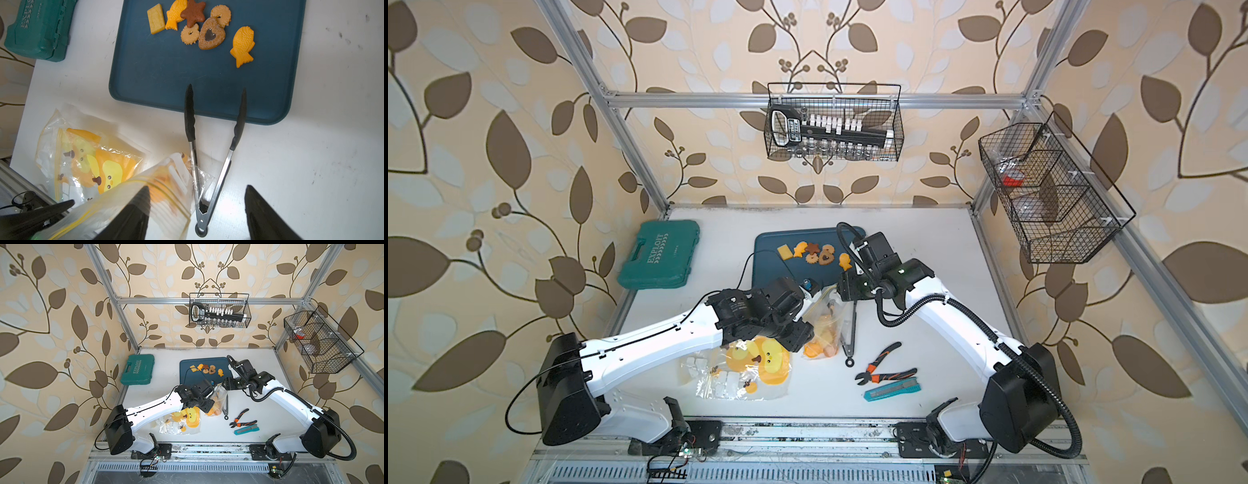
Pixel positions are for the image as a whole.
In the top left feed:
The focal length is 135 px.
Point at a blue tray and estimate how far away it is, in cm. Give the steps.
Pixel: (166, 73)
Opposite edges: (116, 38), (296, 64)
Apparent size = √((296 − 116)² + (64 − 38)²) = 182 px
Real size ≈ 38.8 cm
Distance = focal length × real size ÷ apparent size = 135 × 38.8 ÷ 182 = 28.8 cm
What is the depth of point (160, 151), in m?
0.283
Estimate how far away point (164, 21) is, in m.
0.296
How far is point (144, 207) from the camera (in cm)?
8.9
